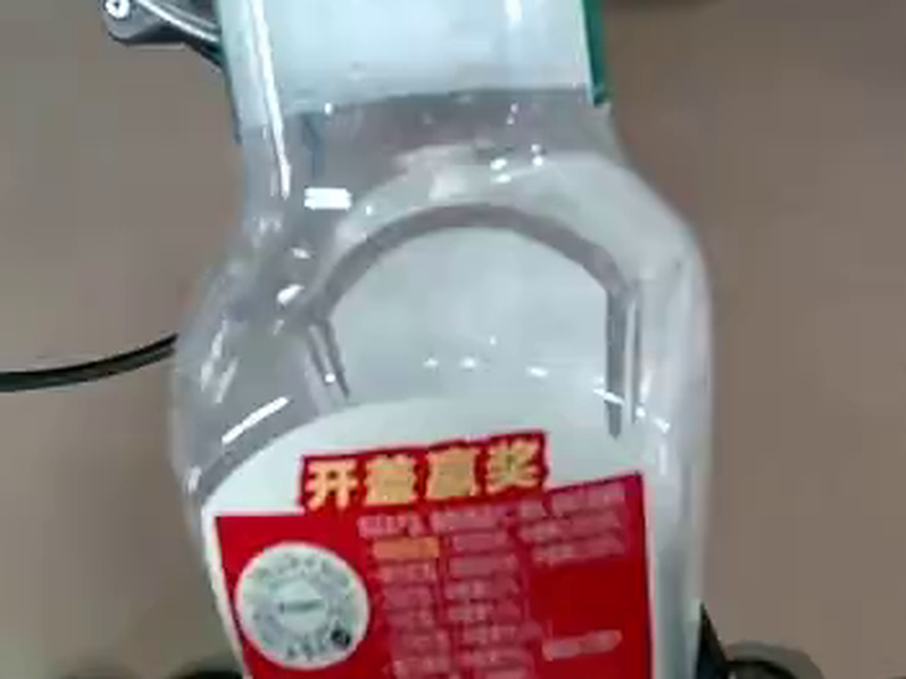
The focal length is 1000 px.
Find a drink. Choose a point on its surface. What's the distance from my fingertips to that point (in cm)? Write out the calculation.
Where the fingertips would meet: pixel (521, 581), depth ≈ 15.6 cm
Drink: pixel (445, 228), depth ≈ 9.6 cm
Ahead = object depth - fingertip depth = 9.6 - 15.6 = -6.0 cm
Right of the fingertips ≈ -0.4 cm
Down from the fingertips ≈ -5.5 cm
Distance = sqrt(ahead^2 + right^2 + down^2) = sqrt((-6.0)^2 + (-0.4)^2 + (-5.5)^2) = 8.1 cm
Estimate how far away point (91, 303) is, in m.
0.67
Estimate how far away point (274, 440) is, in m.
0.09
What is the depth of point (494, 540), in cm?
9.1
